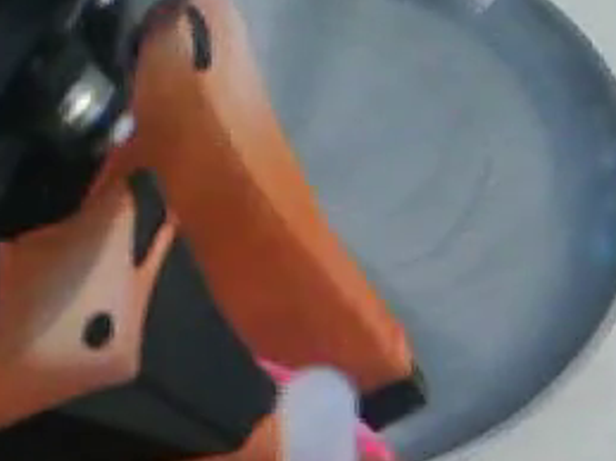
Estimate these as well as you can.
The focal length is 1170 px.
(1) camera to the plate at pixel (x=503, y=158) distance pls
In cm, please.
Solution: Looking through the camera, the plate at pixel (x=503, y=158) is about 44.1 cm away.
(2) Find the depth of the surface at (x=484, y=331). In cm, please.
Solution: From where the picture was taken, the surface at (x=484, y=331) is about 39.2 cm away.
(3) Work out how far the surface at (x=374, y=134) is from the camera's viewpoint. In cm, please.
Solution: Looking through the camera, the surface at (x=374, y=134) is about 44.9 cm away.
